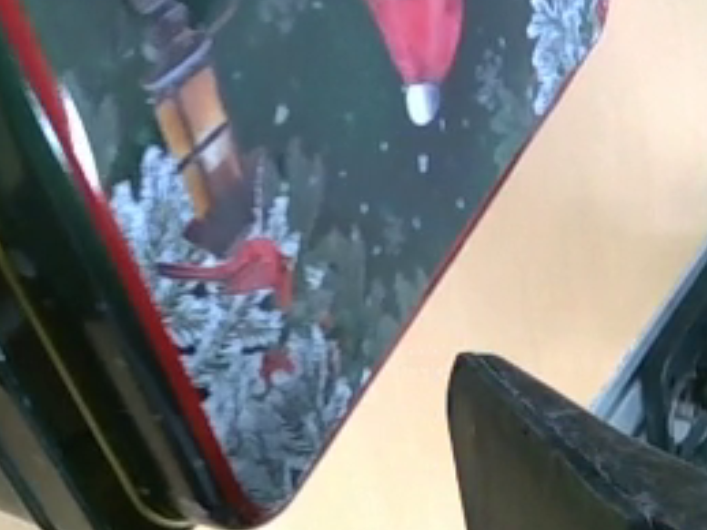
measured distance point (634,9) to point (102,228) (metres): 0.343
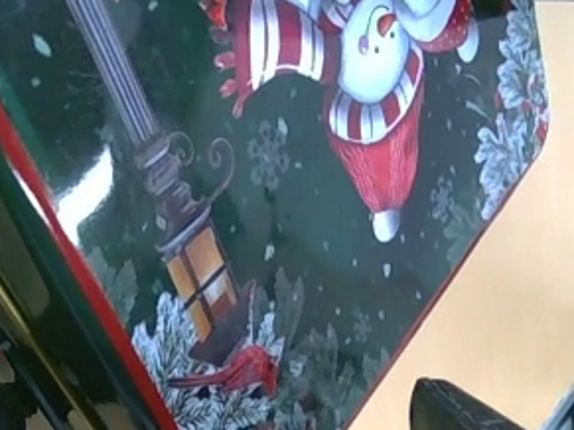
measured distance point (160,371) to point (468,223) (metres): 0.101
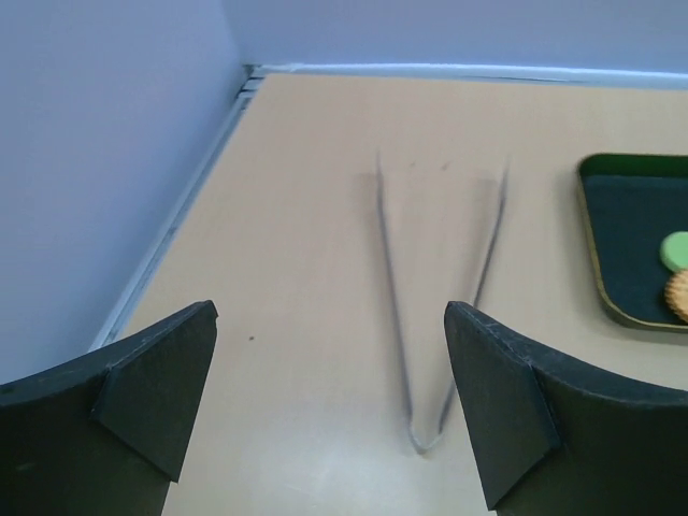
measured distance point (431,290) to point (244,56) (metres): 0.457
